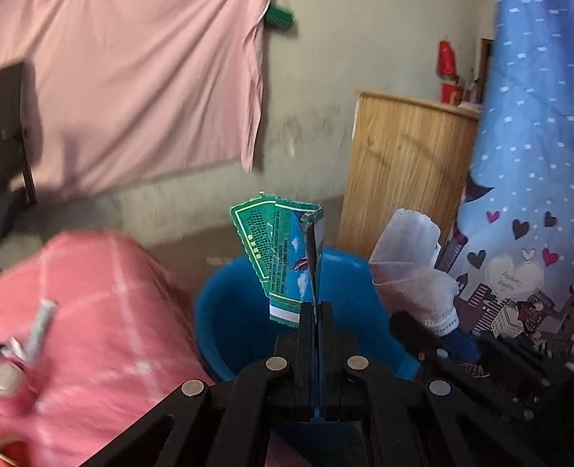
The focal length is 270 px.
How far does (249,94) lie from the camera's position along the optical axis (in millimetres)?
1050

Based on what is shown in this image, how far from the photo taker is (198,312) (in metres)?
0.275

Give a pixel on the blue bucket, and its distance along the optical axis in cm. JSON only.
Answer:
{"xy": [222, 313], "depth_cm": 31.0}

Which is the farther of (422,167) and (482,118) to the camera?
(422,167)

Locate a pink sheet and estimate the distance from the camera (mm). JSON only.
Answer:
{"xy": [126, 71], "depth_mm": 748}

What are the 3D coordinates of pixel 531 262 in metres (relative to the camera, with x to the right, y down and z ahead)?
(0.325, 0.036, 0.243)

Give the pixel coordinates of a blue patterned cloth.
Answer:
(560,165)

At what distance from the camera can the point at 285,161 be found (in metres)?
1.446

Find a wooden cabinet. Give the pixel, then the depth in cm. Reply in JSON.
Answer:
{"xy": [404, 174], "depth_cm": 58.4}

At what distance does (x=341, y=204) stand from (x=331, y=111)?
1.991 feet

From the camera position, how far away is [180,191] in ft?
3.830

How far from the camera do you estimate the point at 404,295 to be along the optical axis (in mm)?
148

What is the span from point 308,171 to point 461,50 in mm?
2421

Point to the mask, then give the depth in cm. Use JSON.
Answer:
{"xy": [413, 266], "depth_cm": 15.6}

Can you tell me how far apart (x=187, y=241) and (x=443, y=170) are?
1131mm

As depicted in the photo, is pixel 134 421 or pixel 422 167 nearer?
pixel 134 421

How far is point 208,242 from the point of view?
49.37 inches

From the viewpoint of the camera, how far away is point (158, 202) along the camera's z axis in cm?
112.5

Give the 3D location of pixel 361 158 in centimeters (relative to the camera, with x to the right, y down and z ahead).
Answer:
(19.5, -20.2, 67.6)

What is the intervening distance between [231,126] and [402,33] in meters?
1.515

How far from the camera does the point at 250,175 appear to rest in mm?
1358

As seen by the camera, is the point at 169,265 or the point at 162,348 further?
the point at 169,265
